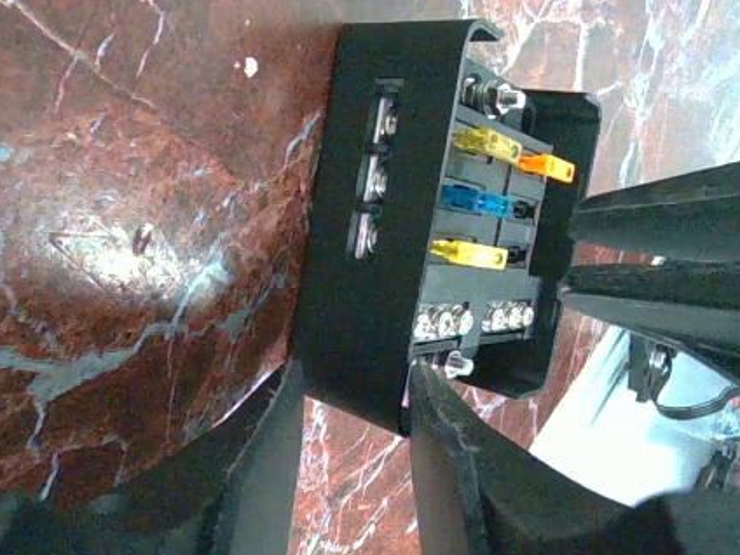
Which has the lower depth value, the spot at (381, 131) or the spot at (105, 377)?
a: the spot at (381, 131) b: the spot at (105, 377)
b
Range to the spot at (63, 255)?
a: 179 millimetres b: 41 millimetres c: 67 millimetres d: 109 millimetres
d
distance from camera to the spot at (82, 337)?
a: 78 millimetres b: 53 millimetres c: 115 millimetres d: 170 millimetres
c
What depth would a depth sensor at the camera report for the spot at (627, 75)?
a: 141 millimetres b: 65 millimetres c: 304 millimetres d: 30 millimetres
c
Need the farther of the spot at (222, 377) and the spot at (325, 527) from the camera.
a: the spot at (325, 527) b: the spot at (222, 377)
a
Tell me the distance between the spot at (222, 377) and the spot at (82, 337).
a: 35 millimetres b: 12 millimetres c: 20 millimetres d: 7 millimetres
a
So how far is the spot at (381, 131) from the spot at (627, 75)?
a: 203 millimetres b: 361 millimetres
a
